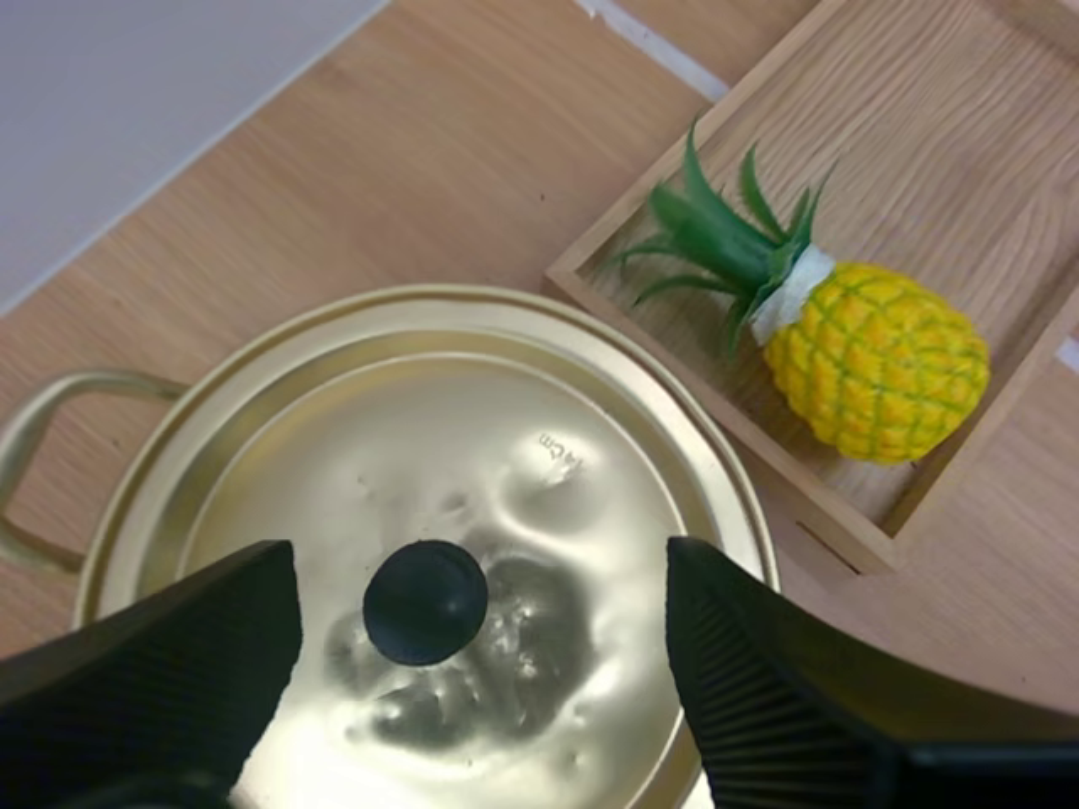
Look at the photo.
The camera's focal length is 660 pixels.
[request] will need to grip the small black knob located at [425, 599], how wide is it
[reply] 27 millimeters
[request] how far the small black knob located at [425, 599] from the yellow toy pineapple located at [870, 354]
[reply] 148 millimeters
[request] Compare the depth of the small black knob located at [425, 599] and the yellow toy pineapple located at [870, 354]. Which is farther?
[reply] the yellow toy pineapple
